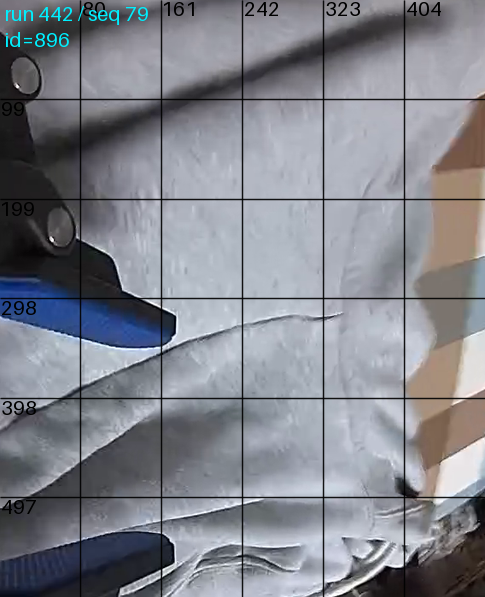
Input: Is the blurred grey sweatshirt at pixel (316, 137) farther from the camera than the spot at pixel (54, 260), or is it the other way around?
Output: The blurred grey sweatshirt at pixel (316, 137)
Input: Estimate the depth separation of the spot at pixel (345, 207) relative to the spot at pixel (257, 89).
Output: 0.044 metres
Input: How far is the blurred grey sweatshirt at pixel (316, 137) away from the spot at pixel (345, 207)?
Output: 0.037 metres
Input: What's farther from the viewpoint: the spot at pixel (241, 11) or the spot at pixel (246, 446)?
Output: The spot at pixel (246, 446)
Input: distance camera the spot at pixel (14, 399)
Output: 0.180 metres
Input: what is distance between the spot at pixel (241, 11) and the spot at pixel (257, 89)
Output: 0.028 metres
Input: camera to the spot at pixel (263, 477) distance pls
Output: 0.232 metres
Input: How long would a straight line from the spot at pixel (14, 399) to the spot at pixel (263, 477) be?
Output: 0.118 metres
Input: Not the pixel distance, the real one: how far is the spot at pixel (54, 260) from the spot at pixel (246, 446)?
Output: 0.164 metres
